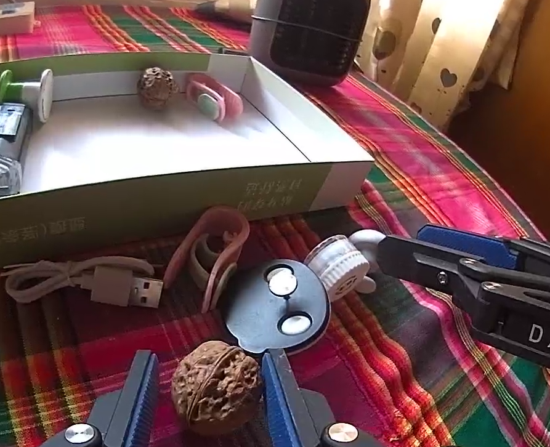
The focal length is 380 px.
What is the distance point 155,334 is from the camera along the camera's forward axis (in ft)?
0.427

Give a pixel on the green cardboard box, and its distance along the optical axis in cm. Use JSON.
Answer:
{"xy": [111, 209], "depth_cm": 13.6}

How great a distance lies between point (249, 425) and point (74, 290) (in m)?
0.084

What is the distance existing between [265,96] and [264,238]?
0.145m

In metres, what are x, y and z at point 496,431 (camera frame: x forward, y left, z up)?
(0.150, -0.120, -0.100)

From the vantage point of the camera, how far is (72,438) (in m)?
0.063

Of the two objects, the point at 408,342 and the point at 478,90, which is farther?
the point at 478,90

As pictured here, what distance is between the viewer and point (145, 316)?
134 mm

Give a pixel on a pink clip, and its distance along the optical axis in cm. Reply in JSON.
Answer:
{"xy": [213, 103], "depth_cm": 25.3}

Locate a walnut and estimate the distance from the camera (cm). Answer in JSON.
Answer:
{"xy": [217, 389], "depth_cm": 10.1}

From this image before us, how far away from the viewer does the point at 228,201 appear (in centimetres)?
17.0

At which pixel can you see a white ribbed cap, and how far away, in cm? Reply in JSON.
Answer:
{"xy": [336, 268], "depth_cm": 15.7}

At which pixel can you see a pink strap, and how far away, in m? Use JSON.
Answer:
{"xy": [210, 255], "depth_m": 0.153}

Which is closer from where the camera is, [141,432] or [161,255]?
[141,432]

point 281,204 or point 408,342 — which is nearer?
point 408,342

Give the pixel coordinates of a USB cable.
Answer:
[93, 280]

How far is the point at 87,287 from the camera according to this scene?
12.5cm

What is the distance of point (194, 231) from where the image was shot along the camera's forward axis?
151mm

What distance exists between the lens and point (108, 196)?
13.0cm

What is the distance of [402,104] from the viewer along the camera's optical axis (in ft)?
1.601

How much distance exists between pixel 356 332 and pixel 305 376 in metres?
0.038

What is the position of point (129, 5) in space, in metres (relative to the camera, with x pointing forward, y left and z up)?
(0.476, 0.202, 0.337)

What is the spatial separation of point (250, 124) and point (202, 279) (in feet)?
0.528
